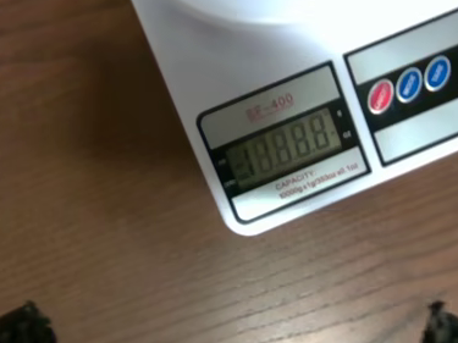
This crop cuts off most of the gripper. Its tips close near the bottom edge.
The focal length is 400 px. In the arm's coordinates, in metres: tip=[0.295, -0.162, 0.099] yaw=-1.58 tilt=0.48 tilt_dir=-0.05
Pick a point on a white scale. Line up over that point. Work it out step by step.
White scale: pixel (336, 72)
Where the gripper would land: (234, 265)
Error right in the image ≈ 0.045 m
Error up in the image ≈ 0.092 m
Image right, in the arm's axes = (cos(yaw), sin(yaw)) = (cos(-1.58), sin(-1.58)) = (-0.009, -1.000)
Image up, in the arm's axes = (-sin(yaw), cos(yaw)) = (1.000, -0.009)
Move = error right · image right + error up · image up = 0.045 · (-0.009, -1.000) + 0.092 · (1.000, -0.009) = (0.092, -0.046) m
Target = tip + move = (0.295, -0.162) + (0.092, -0.046) = (0.387, -0.208) m
Distance to move = √(0.092² + (-0.046)²) = 0.103 m
Lined up to begin with (within 0.02 m)? 0.103 ≥ 0.02, so no
